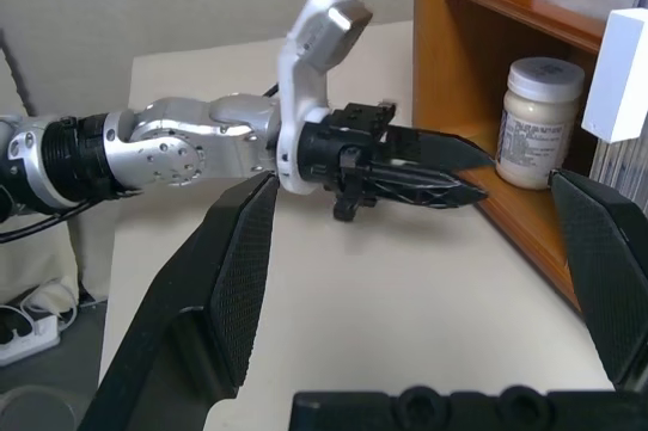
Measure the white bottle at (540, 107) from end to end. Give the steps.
True size ≈ 9.8 cm
Opposite edges: (527, 188), (549, 59)
Size in pixels = √((549 - 527)² + (188 - 59)²) = 131 px
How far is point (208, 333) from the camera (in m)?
0.07
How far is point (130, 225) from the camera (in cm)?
38.3
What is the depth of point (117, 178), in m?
0.31
